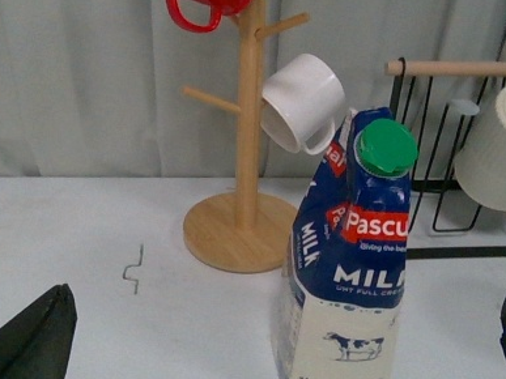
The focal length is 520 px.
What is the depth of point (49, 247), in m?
0.518
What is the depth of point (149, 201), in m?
0.590
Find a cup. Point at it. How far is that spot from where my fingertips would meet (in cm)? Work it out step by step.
Where the fingertips would meet: pixel (277, 290), depth ≈ 10.2 cm
Cup: pixel (302, 97), depth ≈ 46.3 cm
Ahead = object depth - fingertip depth = 46.3 - 10.2 = 36.1 cm
Right of the fingertips ≈ 5.4 cm
Down from the fingertips ≈ -9.5 cm
Straight-line distance = sqrt(ahead^2 + right^2 + down^2) = sqrt(36.1^2 + 5.4^2 + (-9.5)^2) = 37.7 cm
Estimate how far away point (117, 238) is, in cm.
53.2
